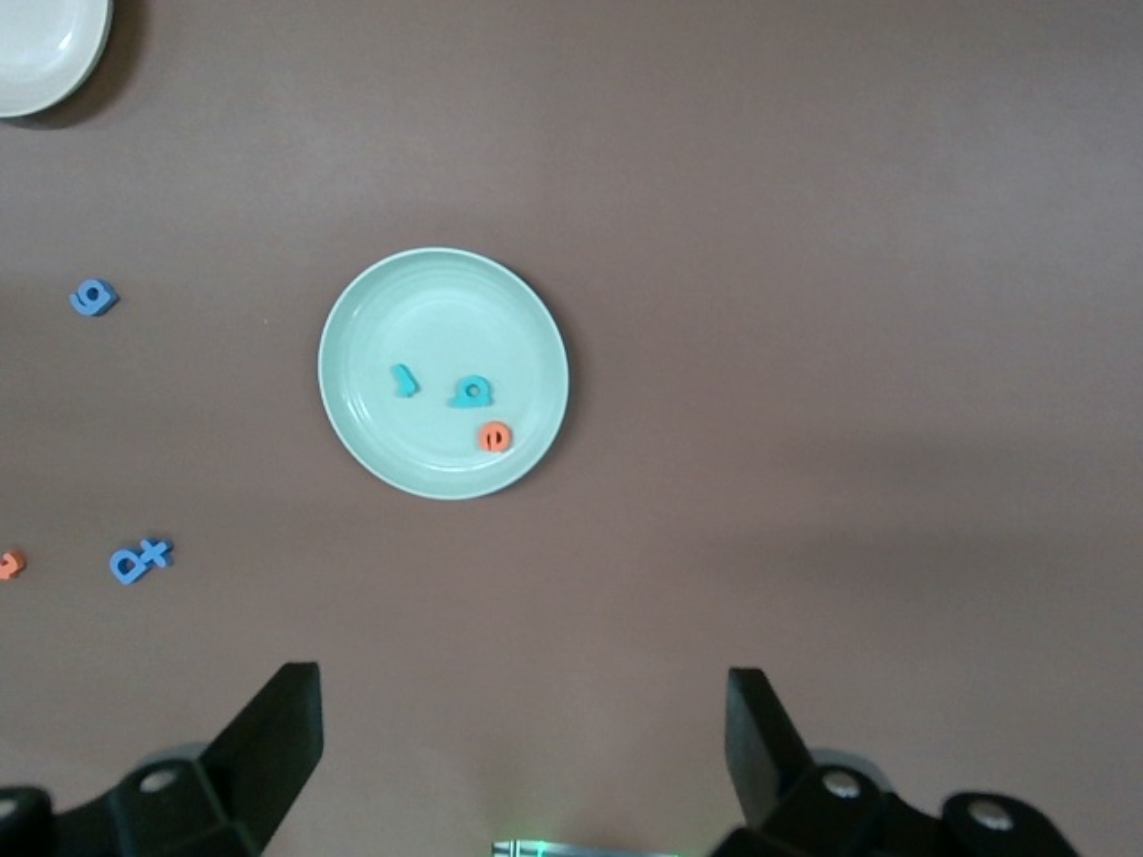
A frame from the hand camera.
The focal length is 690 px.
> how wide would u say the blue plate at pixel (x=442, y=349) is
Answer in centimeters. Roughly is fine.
20 centimeters
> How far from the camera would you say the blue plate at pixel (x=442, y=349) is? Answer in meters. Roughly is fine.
0.55 meters
